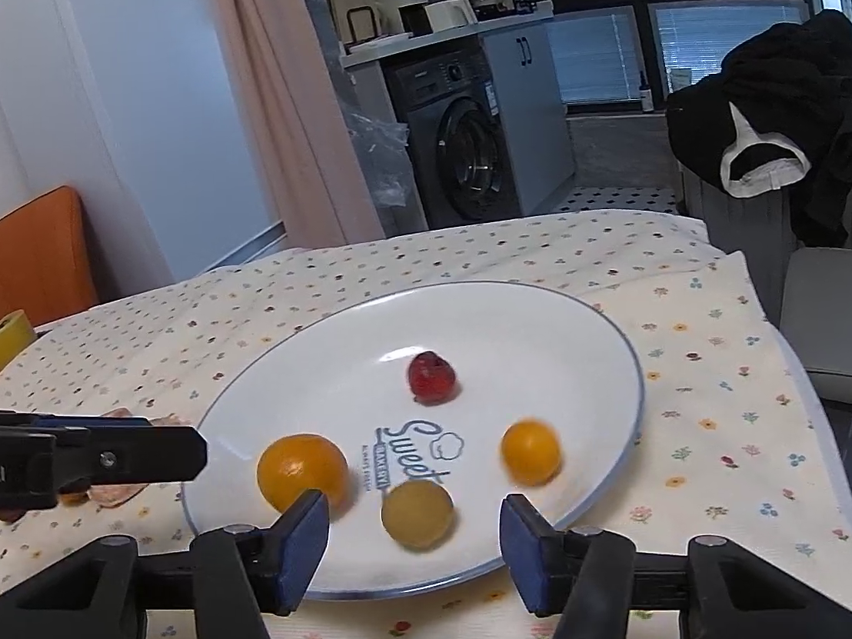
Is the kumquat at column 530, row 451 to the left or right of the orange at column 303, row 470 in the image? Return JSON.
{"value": "right"}

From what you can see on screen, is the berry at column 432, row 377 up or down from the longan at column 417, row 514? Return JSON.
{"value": "up"}

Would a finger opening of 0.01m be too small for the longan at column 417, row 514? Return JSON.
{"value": true}

